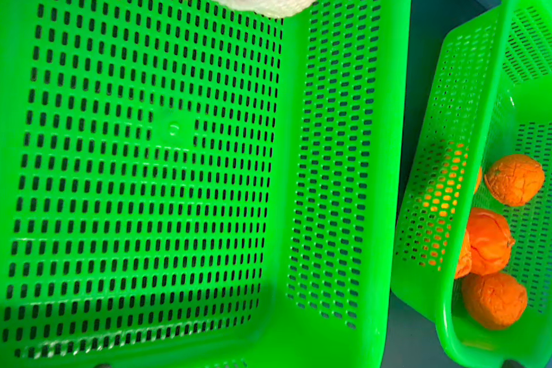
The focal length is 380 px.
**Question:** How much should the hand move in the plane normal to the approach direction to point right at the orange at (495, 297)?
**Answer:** 0.219 m right, 0.253 m down

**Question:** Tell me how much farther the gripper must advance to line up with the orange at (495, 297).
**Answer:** about 0.256 m

